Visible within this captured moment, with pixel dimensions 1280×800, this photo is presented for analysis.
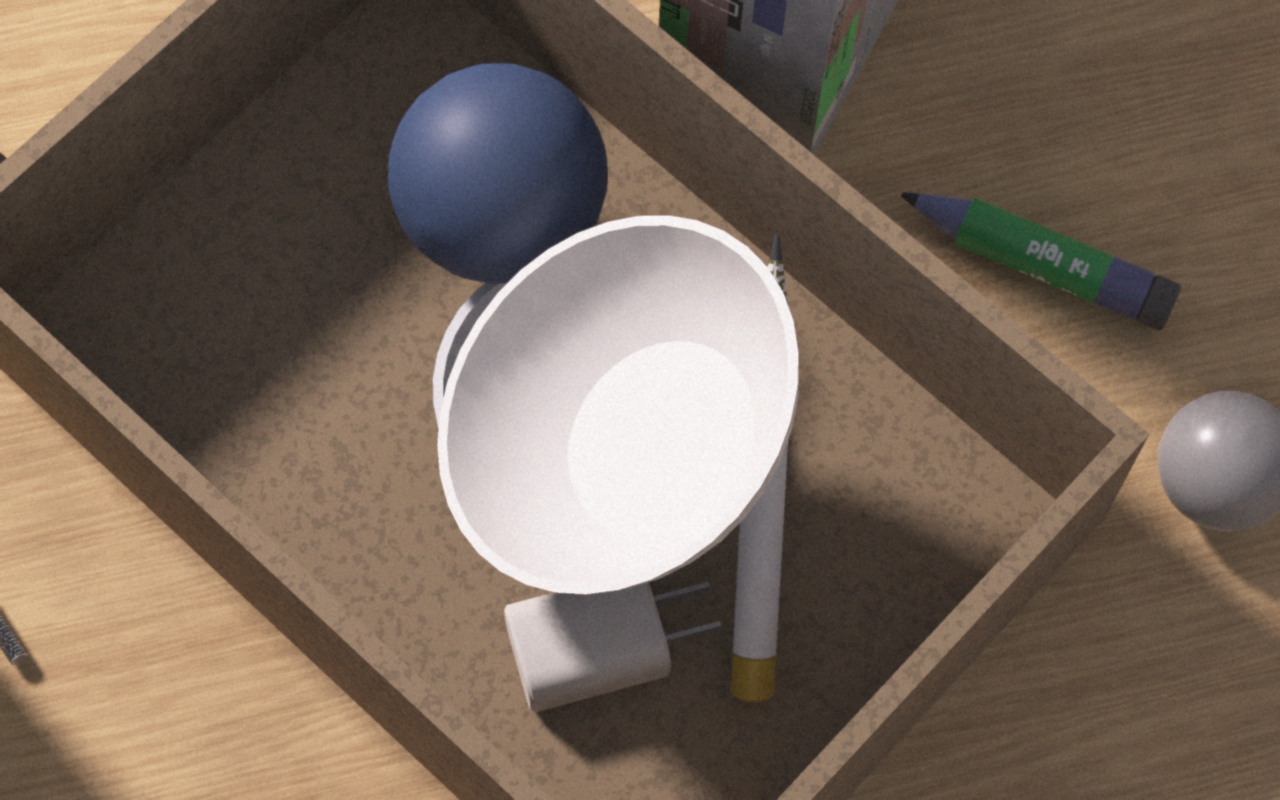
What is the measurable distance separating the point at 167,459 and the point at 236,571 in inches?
2.01

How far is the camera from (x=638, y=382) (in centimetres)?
83.5

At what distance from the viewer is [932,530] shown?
0.869 meters

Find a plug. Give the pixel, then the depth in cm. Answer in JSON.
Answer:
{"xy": [593, 642], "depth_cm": 83.1}

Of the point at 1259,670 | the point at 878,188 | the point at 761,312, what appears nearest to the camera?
the point at 761,312

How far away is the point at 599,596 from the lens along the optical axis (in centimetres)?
83.6

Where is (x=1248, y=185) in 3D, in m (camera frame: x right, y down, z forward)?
(0.198, -0.070, 0.917)

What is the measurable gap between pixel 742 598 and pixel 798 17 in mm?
172

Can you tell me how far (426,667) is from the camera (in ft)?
2.790

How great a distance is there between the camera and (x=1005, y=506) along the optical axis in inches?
34.34

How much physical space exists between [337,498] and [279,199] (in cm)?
10.4

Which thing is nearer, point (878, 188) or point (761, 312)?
point (761, 312)

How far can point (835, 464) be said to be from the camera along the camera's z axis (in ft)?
2.875

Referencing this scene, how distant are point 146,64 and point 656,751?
25.5cm

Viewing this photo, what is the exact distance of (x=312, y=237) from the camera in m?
0.901

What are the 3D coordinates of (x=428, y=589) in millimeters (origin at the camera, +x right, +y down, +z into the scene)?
(-64, 58, 859)

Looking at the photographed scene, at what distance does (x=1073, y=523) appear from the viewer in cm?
80.9

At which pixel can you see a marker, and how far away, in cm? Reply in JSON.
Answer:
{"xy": [1052, 257], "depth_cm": 88.9}

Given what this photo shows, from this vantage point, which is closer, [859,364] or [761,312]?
[761,312]
